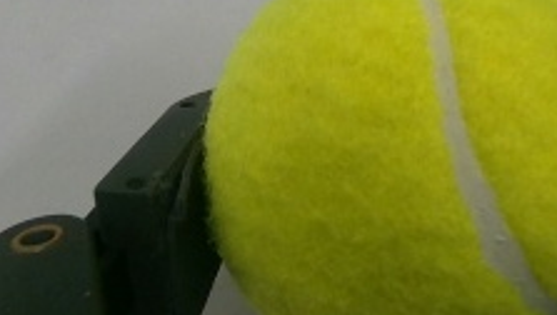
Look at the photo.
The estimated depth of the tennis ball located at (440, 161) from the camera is 59 mm.
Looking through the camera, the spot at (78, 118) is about 142 mm away.
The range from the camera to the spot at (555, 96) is 59 mm.
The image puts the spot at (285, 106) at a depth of 67 mm.
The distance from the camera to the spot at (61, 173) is 137 mm.
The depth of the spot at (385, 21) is 62 mm.
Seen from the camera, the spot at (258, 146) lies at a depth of 69 mm.
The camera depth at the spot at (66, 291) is 66 mm.
